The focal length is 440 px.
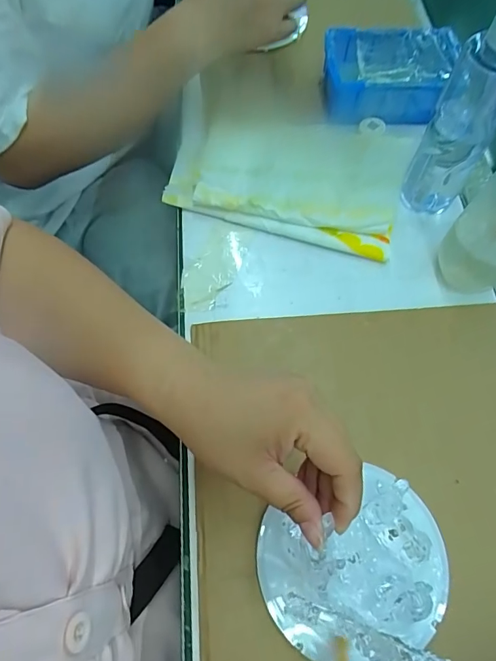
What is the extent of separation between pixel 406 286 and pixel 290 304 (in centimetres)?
11.4

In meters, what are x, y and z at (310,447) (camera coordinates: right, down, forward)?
(0.033, 0.061, 0.230)

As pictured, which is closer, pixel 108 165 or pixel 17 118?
pixel 17 118

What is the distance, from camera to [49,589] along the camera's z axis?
0.188 m

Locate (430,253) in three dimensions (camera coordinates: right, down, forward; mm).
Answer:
(181, -76, 439)

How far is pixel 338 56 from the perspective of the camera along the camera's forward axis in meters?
0.503

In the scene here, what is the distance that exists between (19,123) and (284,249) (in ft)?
0.852

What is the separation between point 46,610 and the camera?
0.185 meters

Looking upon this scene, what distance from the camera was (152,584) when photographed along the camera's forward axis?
1.090 feet

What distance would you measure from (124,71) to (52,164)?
13.8 cm

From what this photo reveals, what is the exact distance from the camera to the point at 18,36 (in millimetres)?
388

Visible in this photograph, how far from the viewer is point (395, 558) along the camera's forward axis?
303mm

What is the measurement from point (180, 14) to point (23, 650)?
504 millimetres

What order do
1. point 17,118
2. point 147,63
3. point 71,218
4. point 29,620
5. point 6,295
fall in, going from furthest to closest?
point 71,218 → point 147,63 → point 17,118 → point 6,295 → point 29,620

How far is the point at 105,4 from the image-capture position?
0.484m

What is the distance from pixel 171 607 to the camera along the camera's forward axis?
34.9 centimetres

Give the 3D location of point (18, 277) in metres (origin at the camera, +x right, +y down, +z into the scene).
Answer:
(-0.152, -0.035, 0.294)

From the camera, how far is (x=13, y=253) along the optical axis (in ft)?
0.983

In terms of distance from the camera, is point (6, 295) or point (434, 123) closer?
point (6, 295)

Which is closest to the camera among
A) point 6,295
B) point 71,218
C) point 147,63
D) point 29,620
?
point 29,620

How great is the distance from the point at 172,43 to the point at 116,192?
208 mm

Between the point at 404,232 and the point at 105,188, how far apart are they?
39.7 cm
